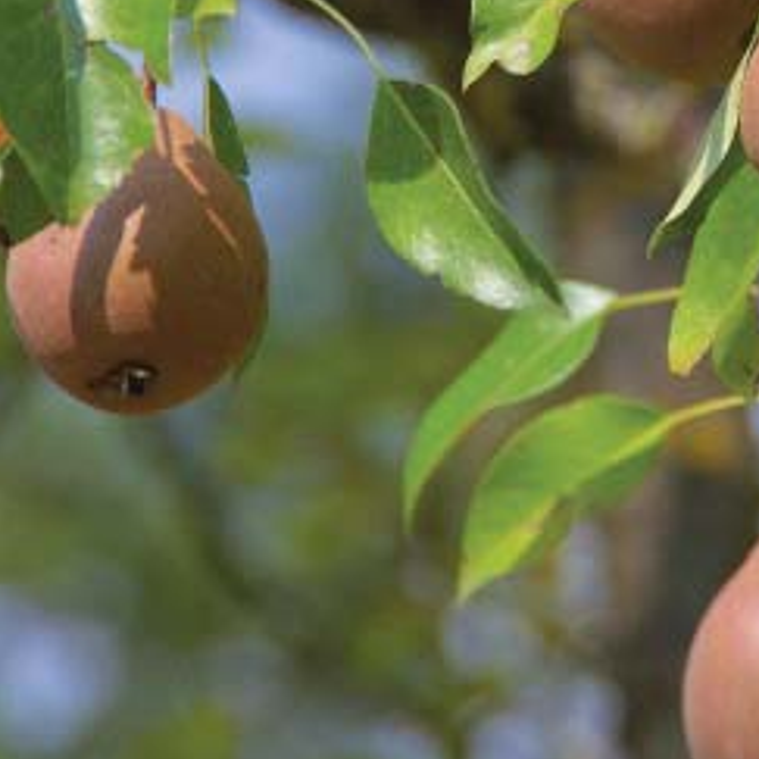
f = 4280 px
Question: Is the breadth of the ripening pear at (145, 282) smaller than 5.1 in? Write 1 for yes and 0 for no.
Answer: 1

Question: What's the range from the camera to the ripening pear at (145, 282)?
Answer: 0.951 m.

